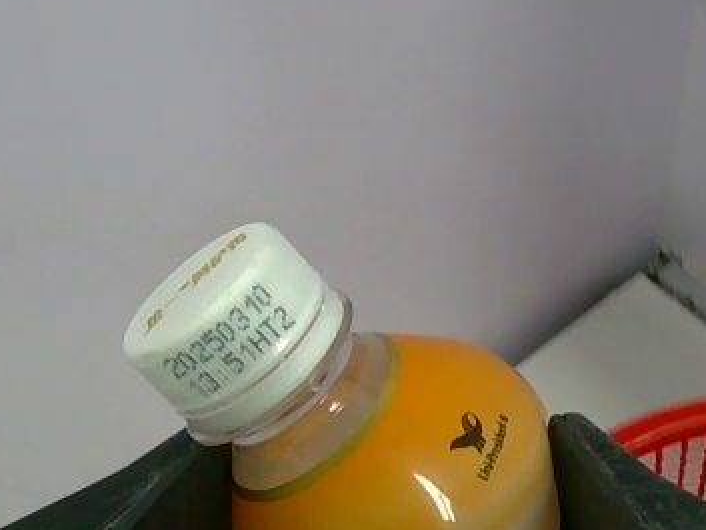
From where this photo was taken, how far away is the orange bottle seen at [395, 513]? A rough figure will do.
About 11 centimetres.
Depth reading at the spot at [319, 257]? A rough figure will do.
About 44 centimetres.
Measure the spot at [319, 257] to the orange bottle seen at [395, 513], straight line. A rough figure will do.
About 33 centimetres.
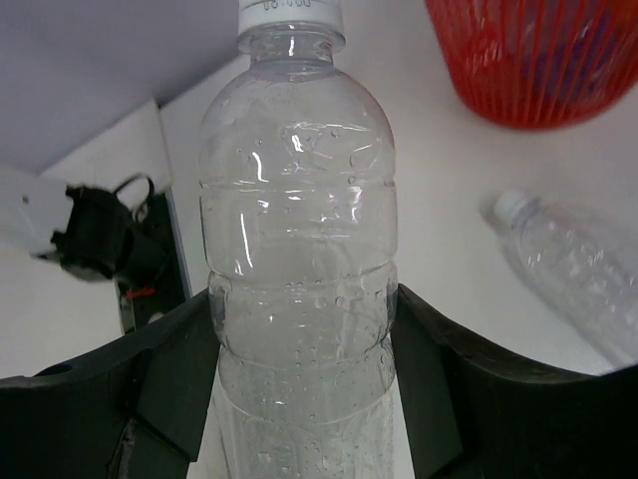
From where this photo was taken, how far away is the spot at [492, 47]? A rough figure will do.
About 30 centimetres.
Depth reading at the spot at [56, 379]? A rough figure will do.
About 7 centimetres.
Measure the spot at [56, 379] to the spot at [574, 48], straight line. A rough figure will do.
About 34 centimetres.
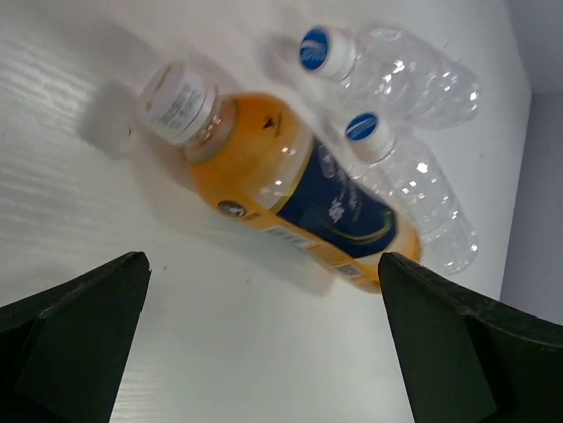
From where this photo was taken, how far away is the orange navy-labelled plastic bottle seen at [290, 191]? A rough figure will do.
About 18 centimetres.
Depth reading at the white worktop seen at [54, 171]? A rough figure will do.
About 16 centimetres.
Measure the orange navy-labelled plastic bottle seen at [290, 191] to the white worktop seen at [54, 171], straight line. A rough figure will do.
About 10 centimetres.
